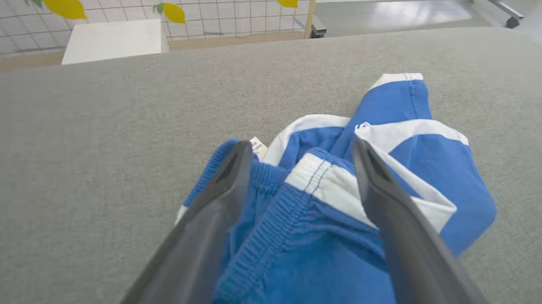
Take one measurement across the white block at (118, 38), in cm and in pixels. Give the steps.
Physical size ≈ 23.1 cm
Endpoints: (68, 44), (163, 33)
Size in pixels = √((163 - 68)² + (44 - 33)²) = 96 px
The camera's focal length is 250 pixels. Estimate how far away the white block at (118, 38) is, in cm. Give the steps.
Depth = focal length · physical size / size in pixels = 250 · 23.1 / 96 = 60.2 cm
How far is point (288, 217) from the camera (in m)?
0.123
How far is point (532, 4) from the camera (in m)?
1.650
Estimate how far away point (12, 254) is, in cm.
15.2
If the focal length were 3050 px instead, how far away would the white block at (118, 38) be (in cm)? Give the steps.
Depth = focal length · physical size / size in pixels = 3050 · 23.1 / 96 = 733.9 cm
